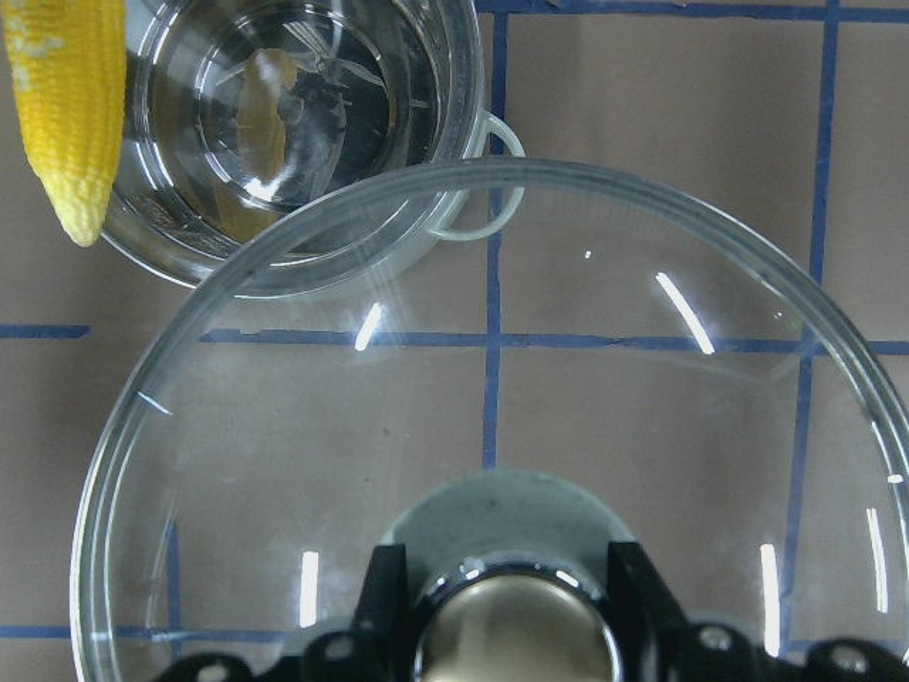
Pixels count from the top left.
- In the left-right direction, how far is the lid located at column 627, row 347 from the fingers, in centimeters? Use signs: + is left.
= -11.3
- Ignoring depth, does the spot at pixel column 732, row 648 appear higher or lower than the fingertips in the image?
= Lower
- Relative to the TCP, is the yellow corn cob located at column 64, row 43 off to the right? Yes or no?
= No
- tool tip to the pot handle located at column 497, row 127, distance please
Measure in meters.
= 0.266
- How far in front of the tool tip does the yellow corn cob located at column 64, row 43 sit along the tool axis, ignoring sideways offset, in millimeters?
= 139
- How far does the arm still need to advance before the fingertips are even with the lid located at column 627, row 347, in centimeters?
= 33.7
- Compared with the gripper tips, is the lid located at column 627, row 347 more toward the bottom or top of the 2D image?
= Top
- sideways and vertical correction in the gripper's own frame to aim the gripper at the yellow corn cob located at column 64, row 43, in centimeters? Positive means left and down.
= [18.0, -17.0]
